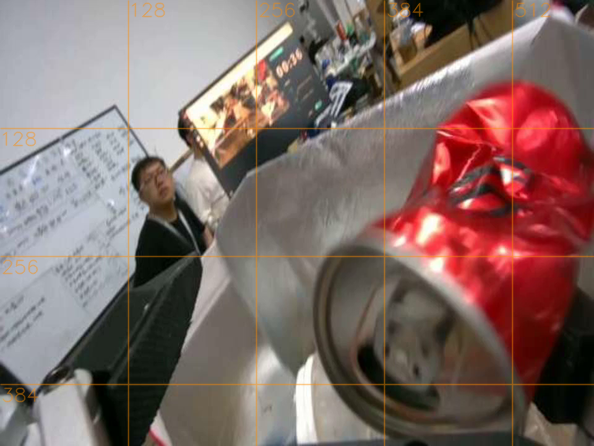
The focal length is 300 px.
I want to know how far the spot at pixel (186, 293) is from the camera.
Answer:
0.3 feet.
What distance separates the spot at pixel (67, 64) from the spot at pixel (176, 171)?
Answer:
3.4 feet.
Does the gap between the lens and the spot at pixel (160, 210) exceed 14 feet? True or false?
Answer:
False.
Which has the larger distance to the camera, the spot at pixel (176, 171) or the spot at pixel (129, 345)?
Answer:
The spot at pixel (176, 171).
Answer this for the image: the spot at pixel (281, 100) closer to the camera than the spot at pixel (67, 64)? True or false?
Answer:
True.
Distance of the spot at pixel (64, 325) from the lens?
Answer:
6.4 feet.
